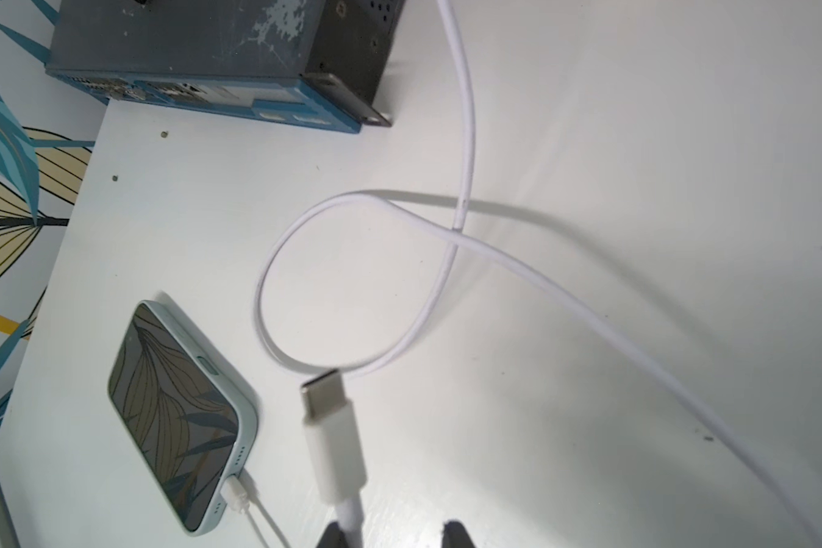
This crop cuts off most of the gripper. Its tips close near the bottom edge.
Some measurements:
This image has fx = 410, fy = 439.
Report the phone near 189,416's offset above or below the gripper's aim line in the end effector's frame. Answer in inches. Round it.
3 in down
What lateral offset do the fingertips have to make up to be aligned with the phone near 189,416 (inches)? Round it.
5 in to the left
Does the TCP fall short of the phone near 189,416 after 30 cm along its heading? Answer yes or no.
no
